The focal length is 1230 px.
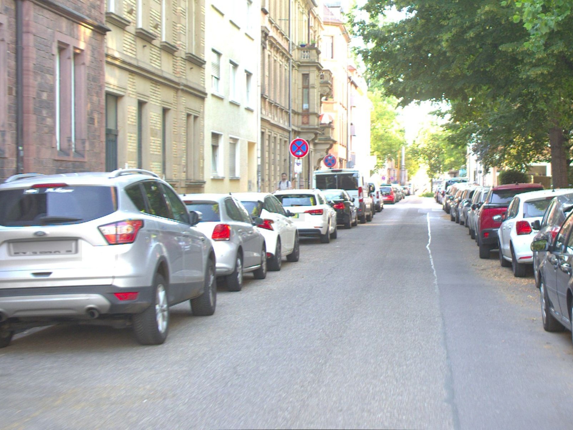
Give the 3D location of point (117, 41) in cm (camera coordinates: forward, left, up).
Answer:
(2631, 362, 370)

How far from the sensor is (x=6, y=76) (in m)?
20.5

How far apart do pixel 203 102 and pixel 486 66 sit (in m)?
11.6

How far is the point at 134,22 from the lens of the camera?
27882 mm

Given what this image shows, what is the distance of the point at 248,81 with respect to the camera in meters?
45.1

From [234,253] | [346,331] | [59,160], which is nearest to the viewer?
[346,331]

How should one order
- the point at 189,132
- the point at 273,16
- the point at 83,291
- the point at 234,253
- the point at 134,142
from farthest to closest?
the point at 273,16 > the point at 189,132 > the point at 134,142 > the point at 234,253 > the point at 83,291

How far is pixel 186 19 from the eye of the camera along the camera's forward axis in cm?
3429

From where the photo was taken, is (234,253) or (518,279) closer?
(234,253)

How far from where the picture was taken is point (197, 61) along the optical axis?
35.1 m

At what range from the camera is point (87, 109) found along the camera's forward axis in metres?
24.5

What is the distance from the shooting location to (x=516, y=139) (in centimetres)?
7151

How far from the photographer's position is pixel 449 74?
141ft

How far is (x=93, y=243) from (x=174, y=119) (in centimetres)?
2166

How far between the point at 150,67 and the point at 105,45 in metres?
4.35

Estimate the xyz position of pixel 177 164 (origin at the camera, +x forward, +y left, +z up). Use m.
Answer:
(33.77, 2.98, 1.37)

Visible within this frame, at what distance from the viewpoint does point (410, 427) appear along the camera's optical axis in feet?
26.5

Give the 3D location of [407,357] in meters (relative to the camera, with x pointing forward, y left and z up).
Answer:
(11.19, -1.10, -1.29)

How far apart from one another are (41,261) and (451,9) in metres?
24.1

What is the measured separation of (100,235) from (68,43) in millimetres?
12270

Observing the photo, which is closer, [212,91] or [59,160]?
[59,160]

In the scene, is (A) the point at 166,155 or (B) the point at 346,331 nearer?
(B) the point at 346,331

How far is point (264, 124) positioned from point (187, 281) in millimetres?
35968
